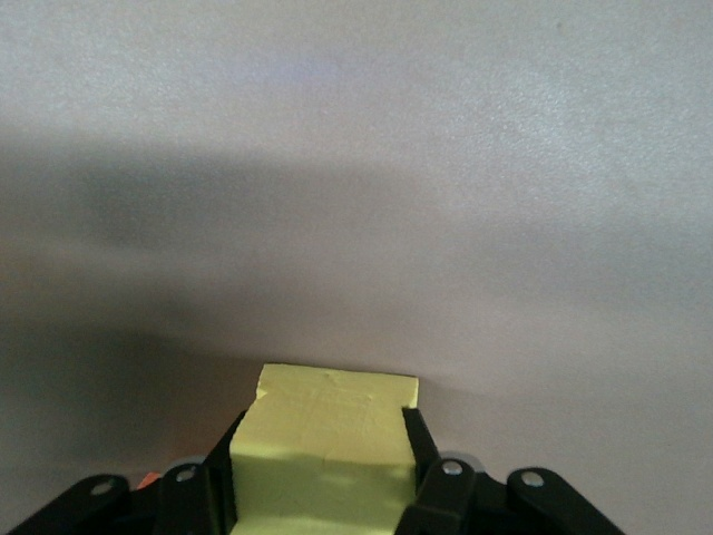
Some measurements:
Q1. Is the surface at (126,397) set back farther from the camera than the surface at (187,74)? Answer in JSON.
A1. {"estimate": true}

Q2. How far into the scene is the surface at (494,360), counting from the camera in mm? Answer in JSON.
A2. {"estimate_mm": 173}

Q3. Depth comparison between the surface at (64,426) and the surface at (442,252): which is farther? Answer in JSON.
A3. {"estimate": "surface at (64,426)"}

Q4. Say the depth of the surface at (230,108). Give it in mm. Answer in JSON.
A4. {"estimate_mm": 155}

